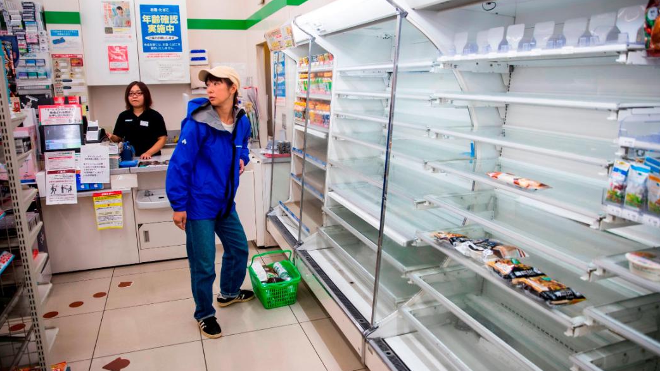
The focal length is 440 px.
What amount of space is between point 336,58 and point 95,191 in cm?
254

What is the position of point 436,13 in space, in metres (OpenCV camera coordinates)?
(0.56, -0.90, 2.30)

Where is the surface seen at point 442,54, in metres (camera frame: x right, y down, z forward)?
(0.61, -0.71, 2.37)

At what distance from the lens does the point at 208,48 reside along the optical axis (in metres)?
7.03

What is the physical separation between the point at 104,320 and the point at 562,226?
331cm

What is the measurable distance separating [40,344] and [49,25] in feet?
16.9

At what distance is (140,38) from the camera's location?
19.8ft

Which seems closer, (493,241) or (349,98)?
(493,241)

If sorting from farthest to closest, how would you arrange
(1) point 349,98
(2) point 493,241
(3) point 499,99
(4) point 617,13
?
(1) point 349,98, (2) point 493,241, (3) point 499,99, (4) point 617,13

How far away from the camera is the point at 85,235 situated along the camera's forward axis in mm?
4275

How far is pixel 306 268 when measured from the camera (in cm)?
368

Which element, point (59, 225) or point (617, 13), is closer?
point (617, 13)

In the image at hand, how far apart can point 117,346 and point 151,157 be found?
235 centimetres

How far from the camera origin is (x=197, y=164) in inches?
121

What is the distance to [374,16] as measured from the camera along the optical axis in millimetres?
2678

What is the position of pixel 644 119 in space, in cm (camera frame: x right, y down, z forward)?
(103, -22, 143)

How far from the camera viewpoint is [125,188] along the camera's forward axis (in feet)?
13.8

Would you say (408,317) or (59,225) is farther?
(59,225)

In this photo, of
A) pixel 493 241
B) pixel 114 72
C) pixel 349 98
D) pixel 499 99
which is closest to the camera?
pixel 499 99

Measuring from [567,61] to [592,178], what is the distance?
55 centimetres

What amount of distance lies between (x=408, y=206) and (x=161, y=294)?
2.34m

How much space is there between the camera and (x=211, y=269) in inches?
128

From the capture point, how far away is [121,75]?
20.0 feet
